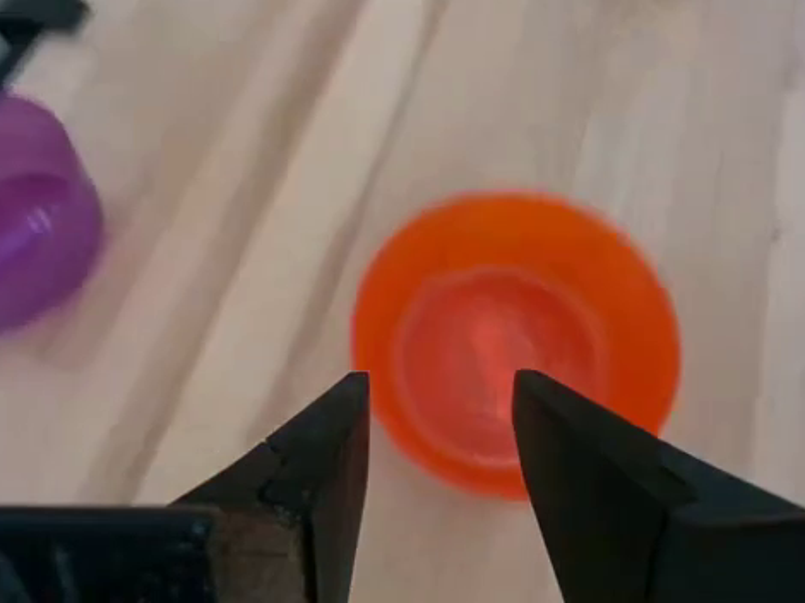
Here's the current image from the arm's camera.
| end effector tip to the orange bowl located at (x=516, y=343) distance (mm) | 142 |
